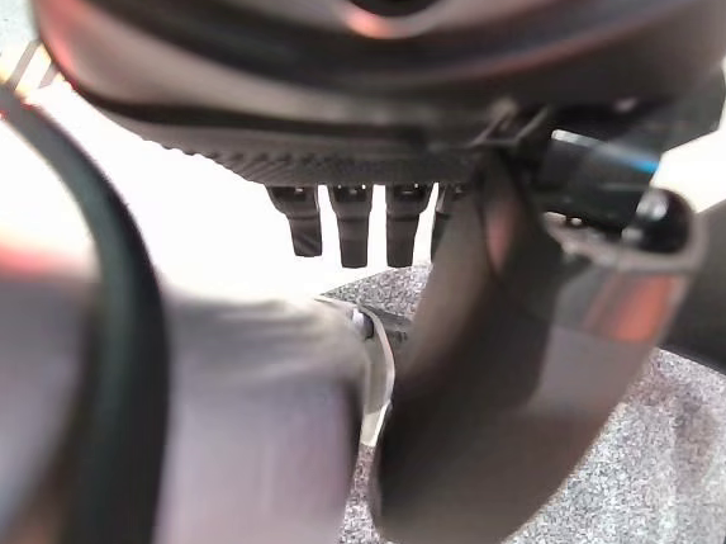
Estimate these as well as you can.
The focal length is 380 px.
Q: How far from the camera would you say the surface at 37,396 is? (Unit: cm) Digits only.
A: 6.8
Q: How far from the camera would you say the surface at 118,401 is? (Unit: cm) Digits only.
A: 7.7
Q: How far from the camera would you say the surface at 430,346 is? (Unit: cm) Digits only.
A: 7.8
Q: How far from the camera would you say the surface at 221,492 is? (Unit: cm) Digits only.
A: 8.4
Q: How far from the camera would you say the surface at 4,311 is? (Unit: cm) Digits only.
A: 7.5
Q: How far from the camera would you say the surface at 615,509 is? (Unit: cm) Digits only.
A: 46.2
